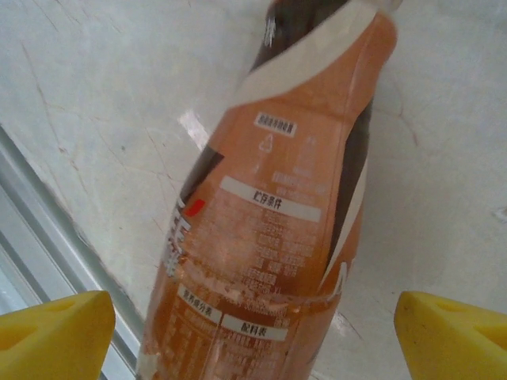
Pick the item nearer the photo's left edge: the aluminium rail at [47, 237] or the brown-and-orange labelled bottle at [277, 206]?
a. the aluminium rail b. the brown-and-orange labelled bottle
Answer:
a
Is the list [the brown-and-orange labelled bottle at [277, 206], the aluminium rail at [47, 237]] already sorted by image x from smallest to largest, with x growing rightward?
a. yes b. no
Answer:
b
